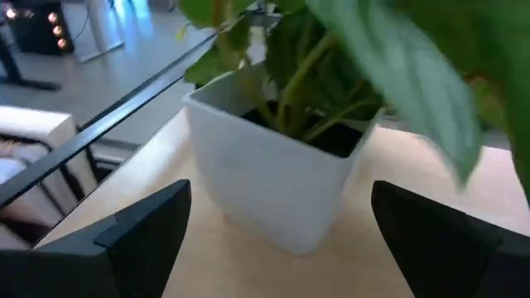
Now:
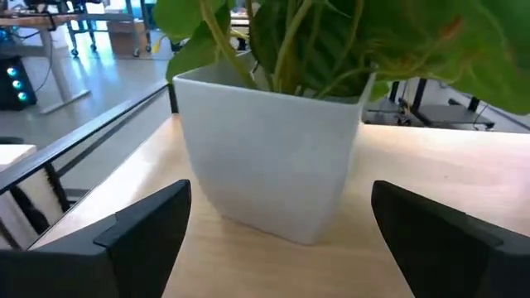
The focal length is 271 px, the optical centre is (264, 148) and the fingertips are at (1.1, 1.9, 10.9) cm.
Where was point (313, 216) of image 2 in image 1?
[305, 232]
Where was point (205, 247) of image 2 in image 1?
[206, 244]
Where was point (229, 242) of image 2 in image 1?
[228, 243]
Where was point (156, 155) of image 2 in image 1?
[174, 141]
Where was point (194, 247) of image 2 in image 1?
[195, 243]
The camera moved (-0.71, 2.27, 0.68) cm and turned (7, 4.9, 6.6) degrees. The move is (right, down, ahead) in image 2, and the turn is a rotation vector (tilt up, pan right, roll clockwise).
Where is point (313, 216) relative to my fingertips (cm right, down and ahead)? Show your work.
In image 1: (305, 232)
Lens distortion: small
Without the rotation = (305, 232) rotated by (-7, -4.9, -6.6) degrees = (295, 264)
Shift in y = 264 - 216 = 48 px
Pixels from centre = 264 - 148 = 116 px
Depth = (focal length · move down - pixels from centre · move ahead) / shift = (271 · 2.27 - 116 · 0.68) / 48 = (615.17 - 78.88) / 48 = 536.29 / 48 = 11.2 cm
Right of the camera = (x - centre x) · depth / focal length = (313 - 264) · 11.2 / 271 = 2.0 cm
Down from the camera = (y - centre y) · depth / focal length = (216 - 148) · 11.2 / 271 = 2.8 cm
Offset = (right, down, depth) - fingertips = (2.0, 2.8, 11.2) - (1.1, 1.9, 10.9) = (0.9, 0.9, 0.3) cm
Between the fingers? maybe
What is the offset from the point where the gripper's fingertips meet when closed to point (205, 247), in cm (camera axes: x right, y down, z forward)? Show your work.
In image 1: (206, 244)
Lens distortion: small
Without the rotation = (206, 244) rotated by (-7, -4.9, -6.6) degrees = (192, 294)
Shift in y = 294 - 247 = 47 px
Pixels from centre = 294 - 148 = 146 px
Depth = (focal length · move down - pixels from centre · move ahead) / shift = (271 · 2.27 - 146 · 0.68) / 47 = (615.17 - 99.28) / 47 = 515.89 / 47 = 11.0 cm
Right of the camera = (x - centre x) · depth / focal length = (205 - 264) · 11.0 / 271 = -2.4 cm
Down from the camera = (y - centre y) · depth / focal length = (247 - 148) · 11.0 / 271 = 4.0 cm
Offset = (right, down, depth) - fingertips = (-2.4, 4.0, 11.0) - (1.1, 1.9, 10.9) = (-3.5, 2.1, 0.1) cm
Between the fingers? no
